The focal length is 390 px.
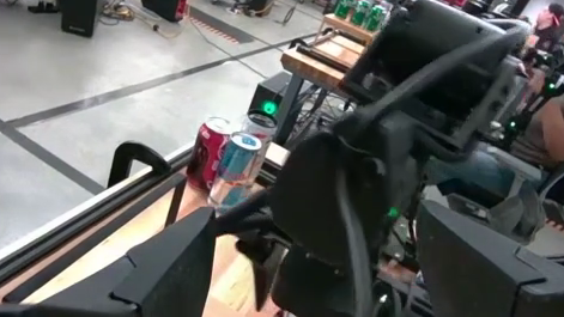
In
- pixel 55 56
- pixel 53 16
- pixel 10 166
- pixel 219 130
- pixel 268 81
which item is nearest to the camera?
pixel 219 130

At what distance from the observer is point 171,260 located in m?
0.072

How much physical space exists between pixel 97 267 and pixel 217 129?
270 millimetres

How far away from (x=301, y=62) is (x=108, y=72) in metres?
1.786

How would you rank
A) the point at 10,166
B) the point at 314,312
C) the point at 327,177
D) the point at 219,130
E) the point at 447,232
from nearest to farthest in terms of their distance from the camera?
the point at 447,232
the point at 327,177
the point at 314,312
the point at 219,130
the point at 10,166

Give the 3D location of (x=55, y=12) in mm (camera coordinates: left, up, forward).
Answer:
(2032, 1311, 3381)

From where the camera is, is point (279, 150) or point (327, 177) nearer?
point (327, 177)

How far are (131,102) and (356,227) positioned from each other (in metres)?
2.671

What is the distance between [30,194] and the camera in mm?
1627

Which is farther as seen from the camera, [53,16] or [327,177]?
[53,16]

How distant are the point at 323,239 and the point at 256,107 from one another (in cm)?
223.3

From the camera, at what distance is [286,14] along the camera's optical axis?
575.9cm

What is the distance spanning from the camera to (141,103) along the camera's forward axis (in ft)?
8.665

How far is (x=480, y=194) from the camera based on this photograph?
75.65 inches

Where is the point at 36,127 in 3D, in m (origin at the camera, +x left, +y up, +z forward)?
(1.312, 0.166, 2.015)

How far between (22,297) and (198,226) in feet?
1.444

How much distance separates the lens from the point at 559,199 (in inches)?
74.28

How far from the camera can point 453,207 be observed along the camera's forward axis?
2050mm

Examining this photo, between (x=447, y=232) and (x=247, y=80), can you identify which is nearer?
(x=447, y=232)

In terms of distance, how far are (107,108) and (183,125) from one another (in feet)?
1.618

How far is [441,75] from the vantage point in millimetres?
221

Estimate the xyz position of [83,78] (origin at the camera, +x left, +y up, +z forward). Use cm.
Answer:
(138.5, 55.8, 264.0)

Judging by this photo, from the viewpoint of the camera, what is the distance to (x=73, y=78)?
2.592m
